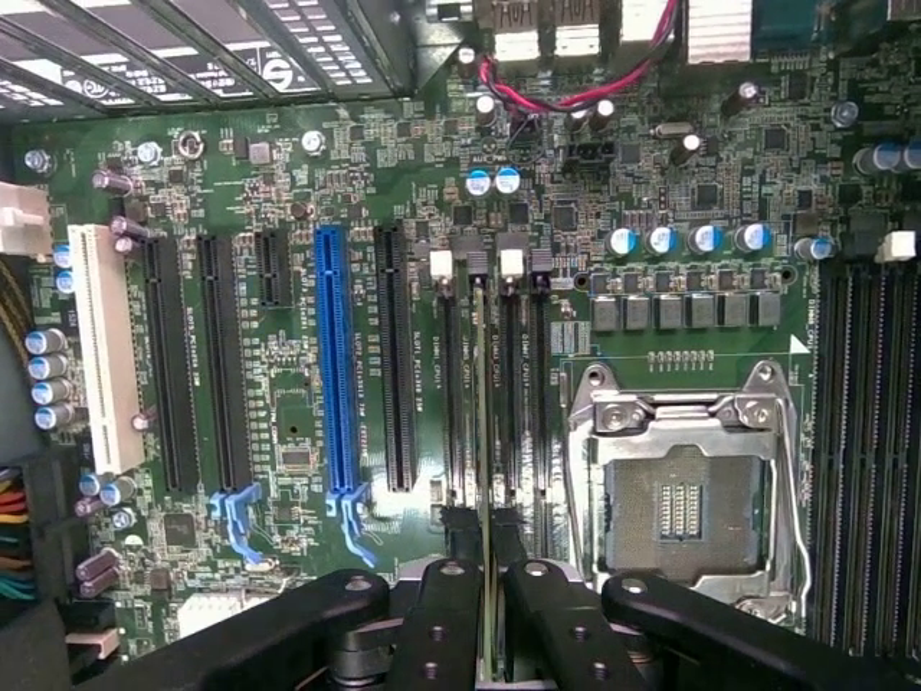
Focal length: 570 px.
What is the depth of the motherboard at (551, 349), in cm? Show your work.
True size ≈ 26.7 cm
Endpoints: (61, 370), (818, 339)
Apparent size = √((818 − 61)² + (370 − 339)²) = 758 px
Depth = focal length × true size / apparent size = 570 × 26.7 / 758 = 20.1 cm
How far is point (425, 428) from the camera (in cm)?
20.0
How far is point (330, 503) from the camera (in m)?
0.194
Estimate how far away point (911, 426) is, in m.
0.187
